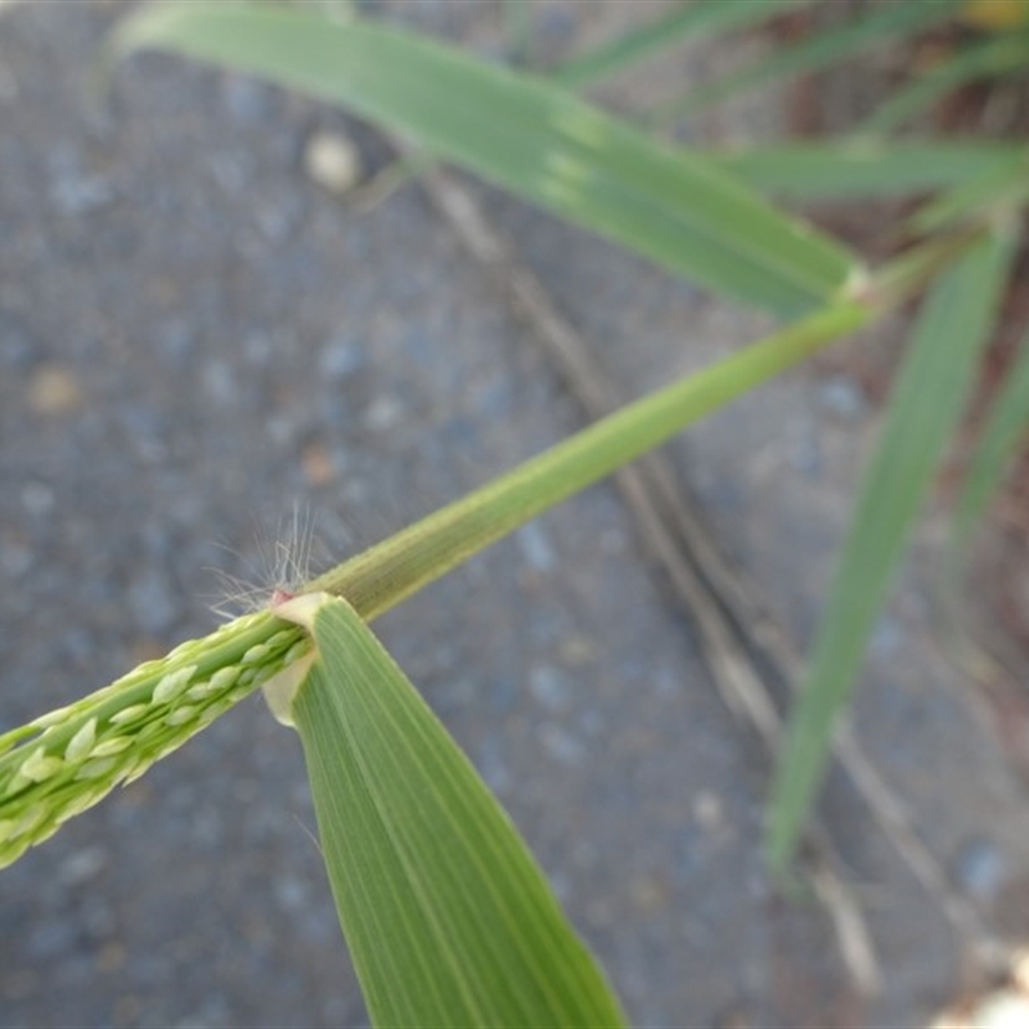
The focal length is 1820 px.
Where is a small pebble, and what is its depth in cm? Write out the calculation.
Pixel: (979, 868)
Edge pixels: (973, 837), (985, 901)
Span in pixels = sqrt((985 - 973)**2 + (901 - 837)**2) = 65 px
Actual span ~ 1.0 cm
Distance = focal length * actual span / span in pixels = 1820 * 1.0 / 65 = 28.0 cm
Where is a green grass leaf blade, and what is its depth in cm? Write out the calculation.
Pixel: (889, 515)
Edge pixels: (771, 859), (992, 237)
Span in pixels = sqrt((992 - 771)**2 + (859 - 237)**2) = 660 px
Actual span ~ 8.4 cm
Distance = focal length * actual span / span in pixels = 1820 * 8.4 / 660 = 23.2 cm
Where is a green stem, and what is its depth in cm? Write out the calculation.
Pixel: (571, 466)
Edge pixels: (305, 589), (872, 308)
Span in pixels = sqrt((872 - 305)**2 + (589 - 308)**2) = 633 px
Actual span ~ 5.6 cm
Distance = focal length * actual span / span in pixels = 1820 * 5.6 / 633 = 16.1 cm
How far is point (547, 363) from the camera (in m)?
0.294
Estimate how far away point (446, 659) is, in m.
0.278
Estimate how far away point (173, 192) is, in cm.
28.6
